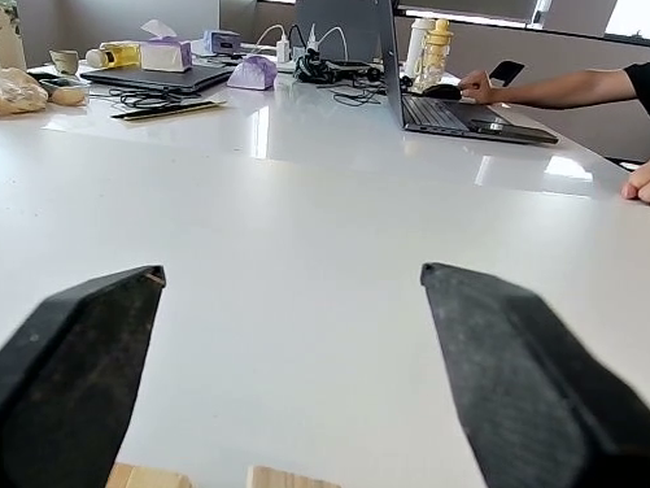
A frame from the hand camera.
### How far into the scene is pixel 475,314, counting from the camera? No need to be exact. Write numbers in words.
Eight centimetres.

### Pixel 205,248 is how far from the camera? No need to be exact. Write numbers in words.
Thirty centimetres.

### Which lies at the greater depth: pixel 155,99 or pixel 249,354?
Pixel 155,99.

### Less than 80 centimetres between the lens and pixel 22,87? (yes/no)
Yes.

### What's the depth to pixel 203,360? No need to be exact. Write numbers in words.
Twenty centimetres.

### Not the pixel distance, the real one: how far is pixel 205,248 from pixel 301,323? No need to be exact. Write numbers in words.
Eleven centimetres.

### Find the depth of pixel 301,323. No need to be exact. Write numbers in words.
Twenty-four centimetres.

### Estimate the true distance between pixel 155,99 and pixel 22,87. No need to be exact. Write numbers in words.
Twenty centimetres.

